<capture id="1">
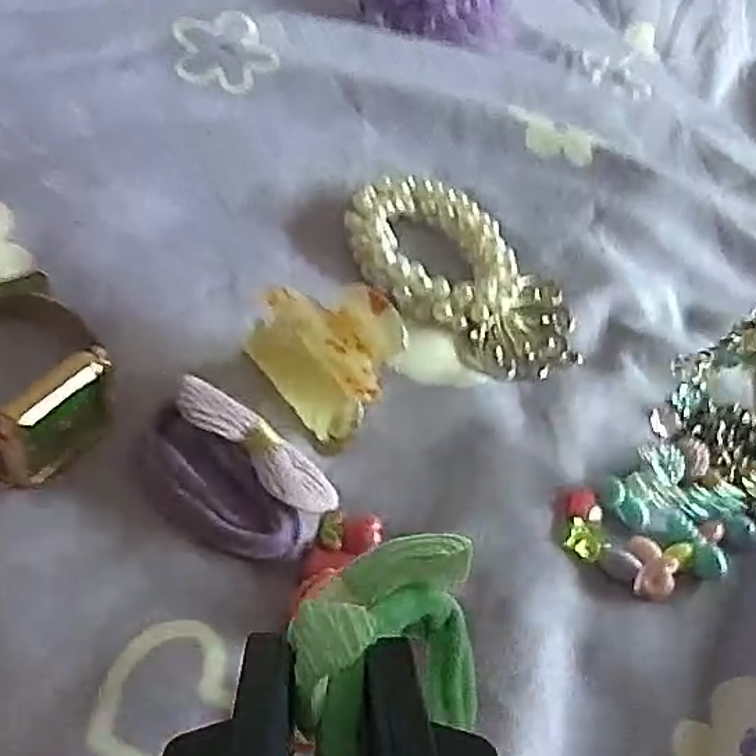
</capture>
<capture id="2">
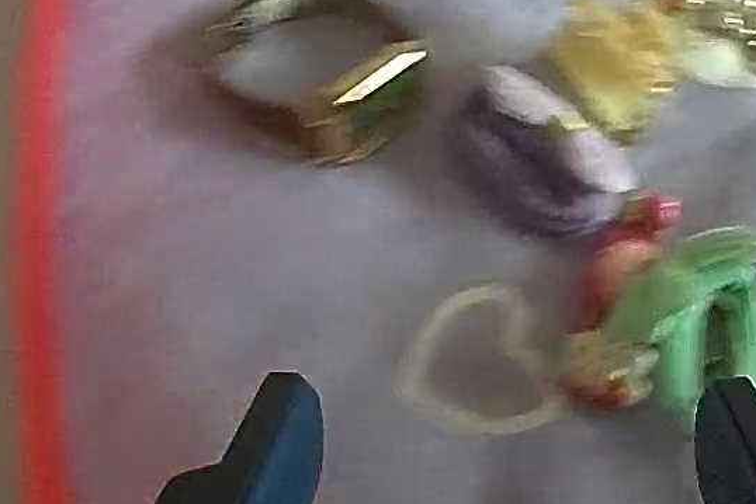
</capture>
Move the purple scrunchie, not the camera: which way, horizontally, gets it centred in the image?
left
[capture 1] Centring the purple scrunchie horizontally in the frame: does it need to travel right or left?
right
